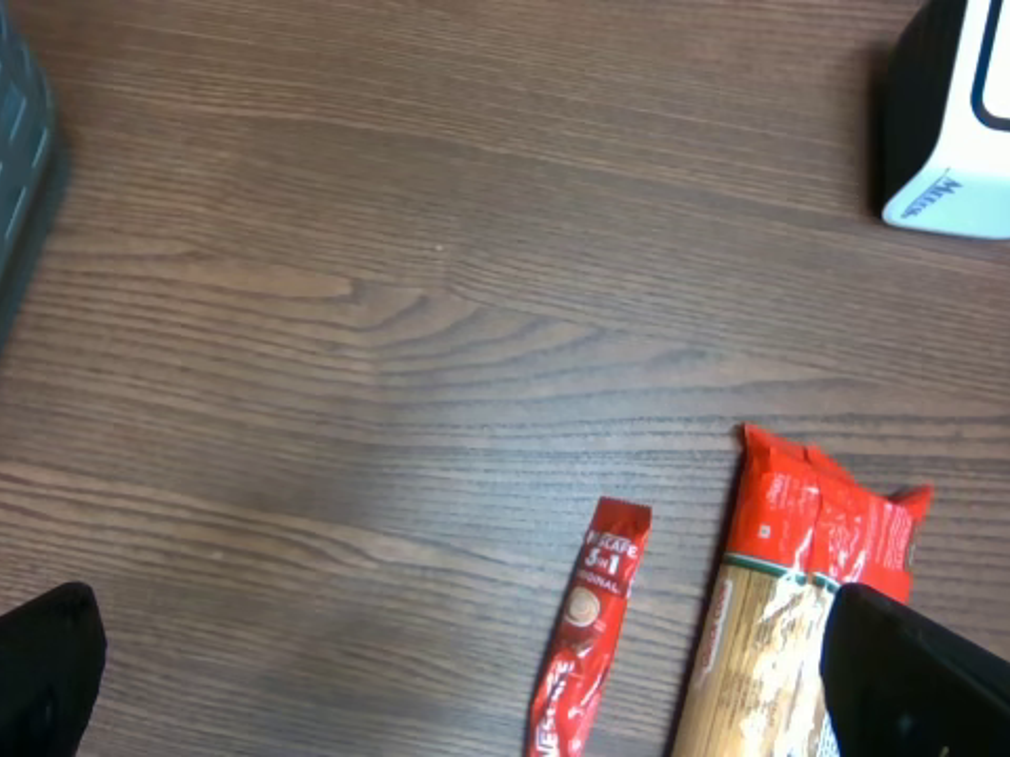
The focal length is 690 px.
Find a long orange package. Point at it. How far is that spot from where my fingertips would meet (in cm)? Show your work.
Where the fingertips would meet: pixel (448, 622), depth ≈ 9.5 cm
Long orange package: pixel (564, 705), depth ≈ 30.5 cm
Forward = object depth - fingertip depth = 30.5 - 9.5 = 21.0 cm
Right of the fingertips ≈ 5.0 cm
Down from the fingertips ≈ 11.2 cm
Total distance = sqrt(forward^2 + right^2 + down^2) = sqrt(21.0^2 + 5.0^2 + 11.2^2) = 24.3 cm
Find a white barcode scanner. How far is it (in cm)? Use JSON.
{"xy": [1004, 135], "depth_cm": 32.1}
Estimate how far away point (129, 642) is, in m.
0.310
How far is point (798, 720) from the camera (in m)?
0.284
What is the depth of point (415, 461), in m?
0.336
